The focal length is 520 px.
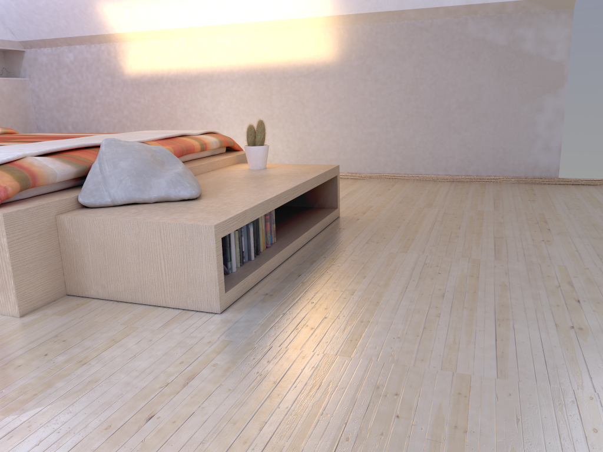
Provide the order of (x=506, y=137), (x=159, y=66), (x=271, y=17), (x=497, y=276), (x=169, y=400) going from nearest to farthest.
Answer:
1. (x=169, y=400)
2. (x=497, y=276)
3. (x=506, y=137)
4. (x=271, y=17)
5. (x=159, y=66)

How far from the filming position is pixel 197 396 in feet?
4.13

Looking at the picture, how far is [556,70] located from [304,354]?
330 cm

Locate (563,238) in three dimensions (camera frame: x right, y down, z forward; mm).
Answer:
(1257, 61, 2507)

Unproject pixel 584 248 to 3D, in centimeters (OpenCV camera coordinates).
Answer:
(127, 10, 235)

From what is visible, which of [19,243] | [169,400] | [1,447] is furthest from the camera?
[19,243]

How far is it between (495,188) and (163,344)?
9.92 ft

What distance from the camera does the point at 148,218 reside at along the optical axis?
1783 mm

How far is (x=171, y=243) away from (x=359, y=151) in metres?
2.89

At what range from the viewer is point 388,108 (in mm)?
4225

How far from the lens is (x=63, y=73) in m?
5.20

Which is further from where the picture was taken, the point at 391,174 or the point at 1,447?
the point at 391,174

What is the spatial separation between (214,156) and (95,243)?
1429mm

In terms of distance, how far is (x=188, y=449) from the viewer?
107cm

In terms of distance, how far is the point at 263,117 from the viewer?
4604 millimetres

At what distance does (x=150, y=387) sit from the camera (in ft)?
4.28

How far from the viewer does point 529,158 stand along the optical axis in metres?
3.96

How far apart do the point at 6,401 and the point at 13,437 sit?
6.7 inches

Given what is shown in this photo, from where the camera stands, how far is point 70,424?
116 cm

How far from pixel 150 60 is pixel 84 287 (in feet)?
11.4

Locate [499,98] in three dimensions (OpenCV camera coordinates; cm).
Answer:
(149, -96, 393)

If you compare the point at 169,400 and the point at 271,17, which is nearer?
the point at 169,400

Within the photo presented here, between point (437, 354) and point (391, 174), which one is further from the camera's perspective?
point (391, 174)
